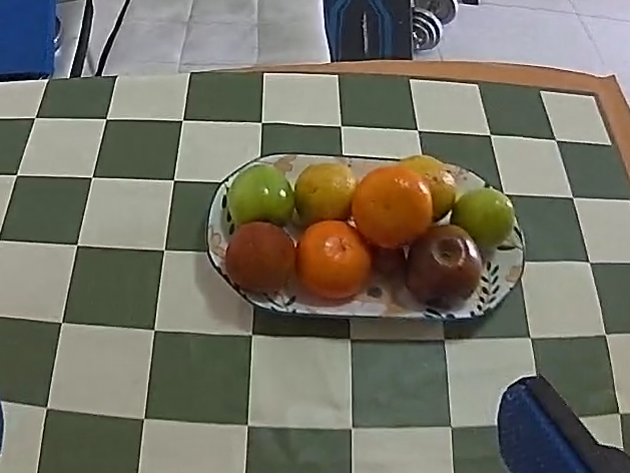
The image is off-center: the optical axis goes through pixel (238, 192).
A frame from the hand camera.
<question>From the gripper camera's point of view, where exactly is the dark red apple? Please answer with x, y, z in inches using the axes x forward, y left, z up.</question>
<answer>[17.7, -6.0, -1.9]</answer>
